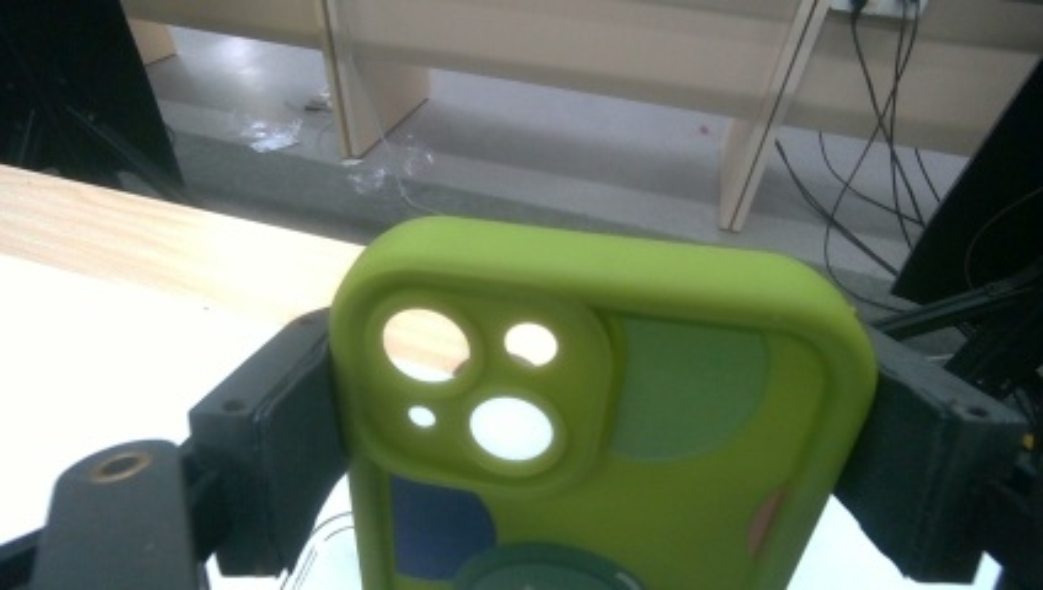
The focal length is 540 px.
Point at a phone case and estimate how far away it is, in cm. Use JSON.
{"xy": [606, 387], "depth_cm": 7.6}
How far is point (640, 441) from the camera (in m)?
0.080
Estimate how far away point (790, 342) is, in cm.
7.2
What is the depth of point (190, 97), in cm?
199.9
